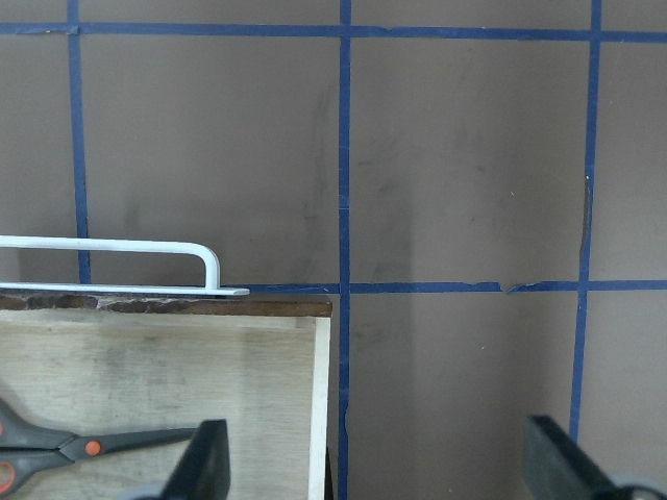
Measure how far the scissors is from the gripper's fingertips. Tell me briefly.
301mm.
